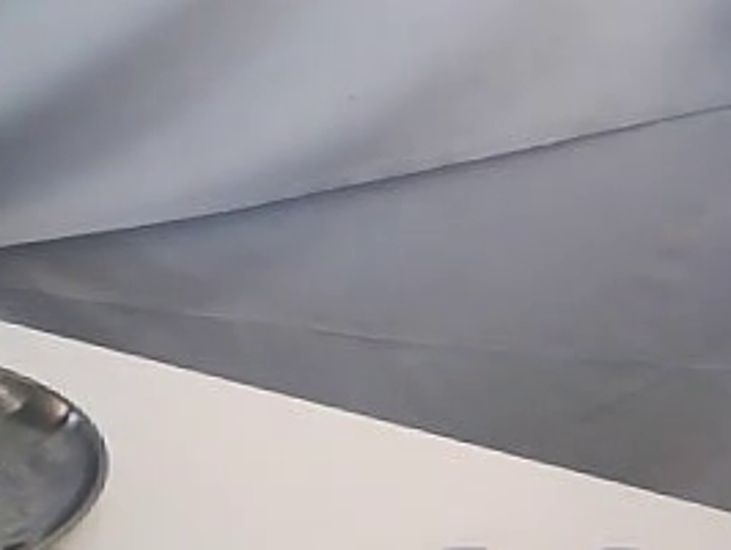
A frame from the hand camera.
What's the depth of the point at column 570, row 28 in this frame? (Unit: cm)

Looking through the camera, the point at column 570, row 28 is about 115.4 cm away.

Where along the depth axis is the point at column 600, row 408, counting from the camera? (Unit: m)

Relative to the camera, the point at column 600, row 408 sits at a depth of 1.221 m.

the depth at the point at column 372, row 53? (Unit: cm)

In camera coordinates, the point at column 372, row 53 has a depth of 120.4 cm.

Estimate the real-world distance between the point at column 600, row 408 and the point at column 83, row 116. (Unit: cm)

The point at column 83, row 116 lies at a distance from the point at column 600, row 408 of about 54.2 cm.

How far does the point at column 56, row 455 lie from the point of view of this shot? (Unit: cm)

Looking through the camera, the point at column 56, row 455 is about 65.0 cm away.

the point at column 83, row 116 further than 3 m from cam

no

